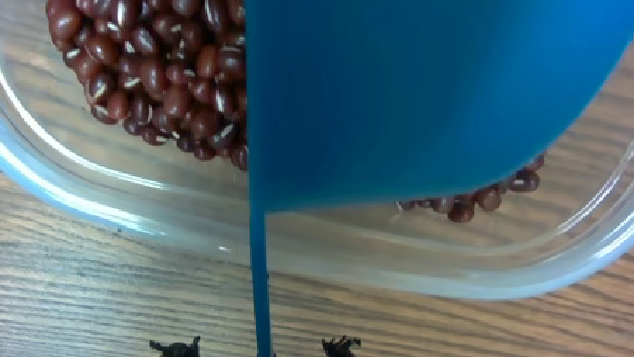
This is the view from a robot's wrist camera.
the depth at pixel (350, 322) (cm)? Spell it out. twenty centimetres
In this picture, how far from the camera is pixel (138, 73) (cm)? Spell it out. eleven centimetres
Tell me which of pixel (65, 80) and pixel (488, 315) sits nearer to the lens. pixel (65, 80)
Distance between pixel (65, 80) and pixel (138, 73) please
Answer in cm. Spell it out. six centimetres
Camera distance of pixel (59, 241) (cm)? Spell it out. sixteen centimetres
Distance of pixel (24, 198) from the lens (cm)? Spell it out. sixteen centimetres
